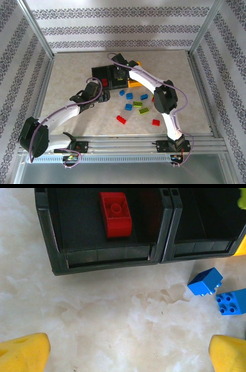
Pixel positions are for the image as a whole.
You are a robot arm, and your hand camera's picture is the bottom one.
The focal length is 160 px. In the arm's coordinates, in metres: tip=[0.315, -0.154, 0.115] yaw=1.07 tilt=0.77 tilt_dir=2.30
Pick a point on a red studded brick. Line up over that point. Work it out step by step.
Red studded brick: pixel (115, 214)
Spot straight below the gripper: (102, 334)
Gap right in the picture ≈ 0.006 m
Gap up in the picture ≈ 0.143 m
Picture right, in the arm's axes = (cos(yaw), sin(yaw)) = (cos(1.07), sin(1.07)) = (0.480, 0.877)
Picture up, in the arm's axes = (-sin(yaw), cos(yaw)) = (-0.877, 0.480)
Move = gap right · picture right + gap up · picture up = 0.006 · (0.480, 0.877) + 0.143 · (-0.877, 0.480) = (-0.123, 0.074) m
Goal = tip + move = (0.315, -0.154) + (-0.123, 0.074) = (0.192, -0.080) m
Distance to move = √((-0.123)² + 0.074²) = 0.144 m
Lined up already (within 0.02 m)? 0.144 ≥ 0.02, so no
